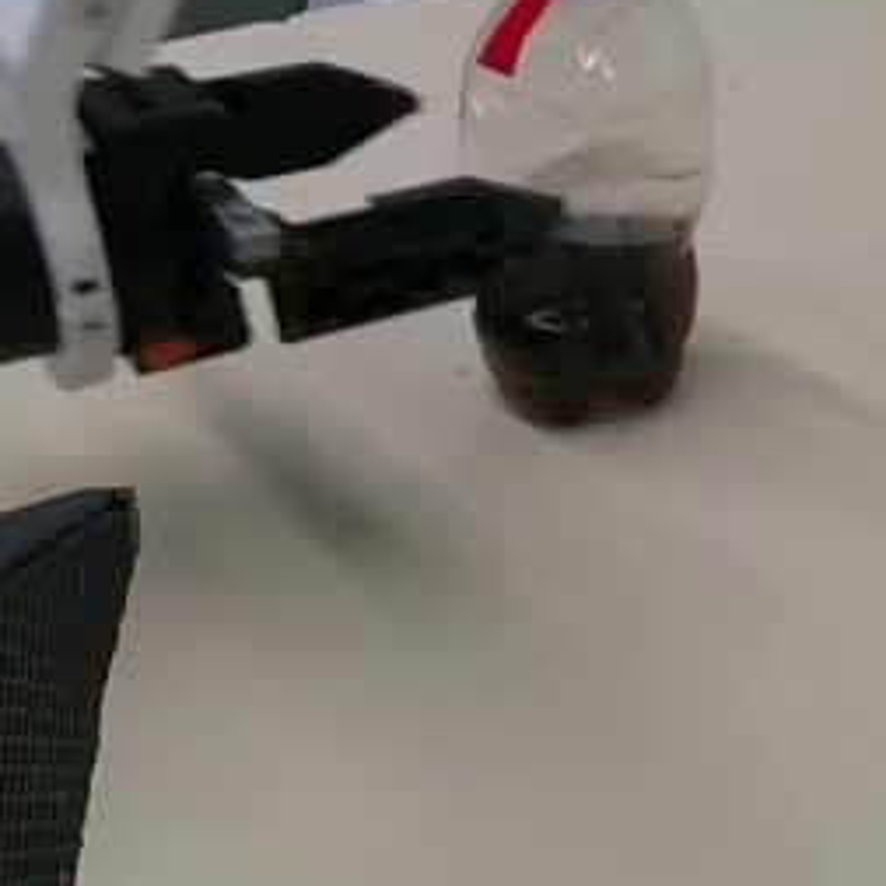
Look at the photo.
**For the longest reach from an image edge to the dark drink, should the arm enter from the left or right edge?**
Left

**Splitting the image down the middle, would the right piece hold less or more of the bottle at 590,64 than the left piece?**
More

